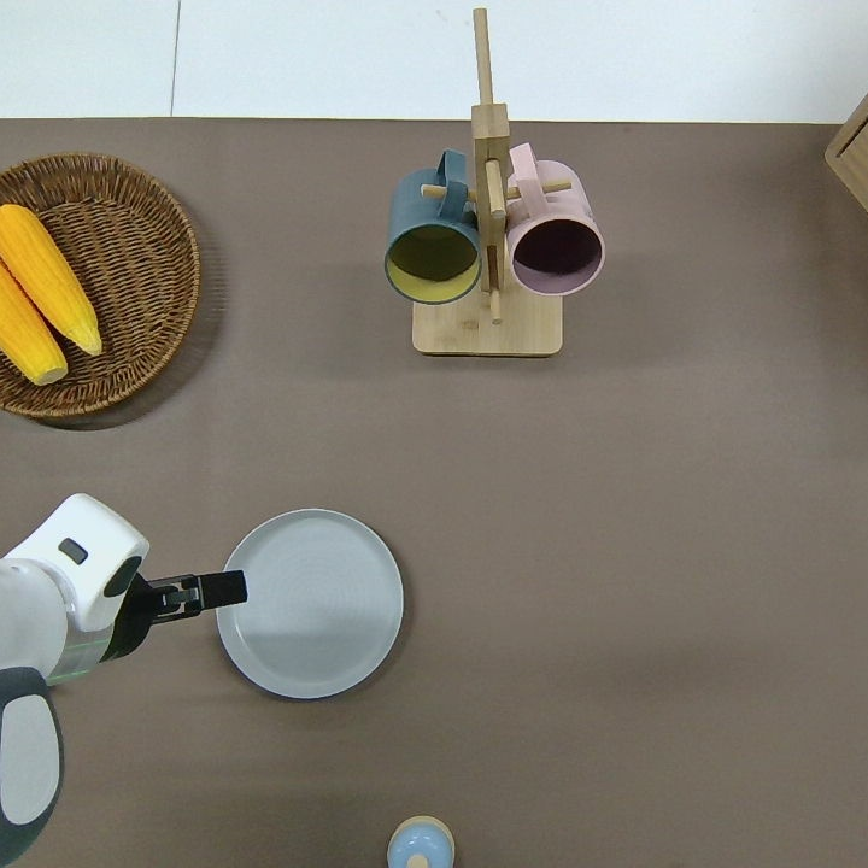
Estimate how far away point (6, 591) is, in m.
0.504
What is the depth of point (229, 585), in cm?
69.5
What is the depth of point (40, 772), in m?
0.484
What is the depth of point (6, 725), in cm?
46.3
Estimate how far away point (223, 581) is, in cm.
67.7
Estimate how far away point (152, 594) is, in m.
0.641
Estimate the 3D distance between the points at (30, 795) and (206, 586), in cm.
20.4
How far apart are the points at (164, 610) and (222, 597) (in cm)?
4.3
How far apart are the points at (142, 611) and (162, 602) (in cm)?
2.3
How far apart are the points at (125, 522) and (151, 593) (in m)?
0.088
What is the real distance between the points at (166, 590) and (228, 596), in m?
0.048
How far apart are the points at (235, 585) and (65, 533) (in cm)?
15.9
